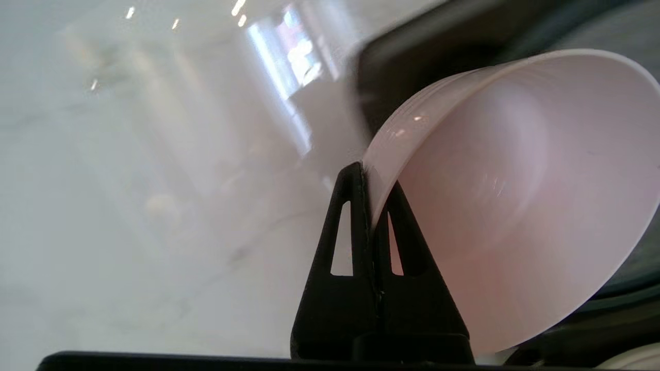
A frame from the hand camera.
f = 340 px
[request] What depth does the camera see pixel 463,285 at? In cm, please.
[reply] Approx. 18.7 centimetres.
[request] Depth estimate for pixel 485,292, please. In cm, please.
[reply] Approx. 18.3 centimetres.
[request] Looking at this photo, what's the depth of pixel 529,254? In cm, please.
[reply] Approx. 18.2 centimetres.
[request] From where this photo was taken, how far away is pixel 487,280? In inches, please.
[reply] Approx. 7.3 inches.
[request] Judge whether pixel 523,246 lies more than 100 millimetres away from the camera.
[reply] Yes.
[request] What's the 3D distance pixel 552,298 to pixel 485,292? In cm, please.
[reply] Approx. 3.1 centimetres.
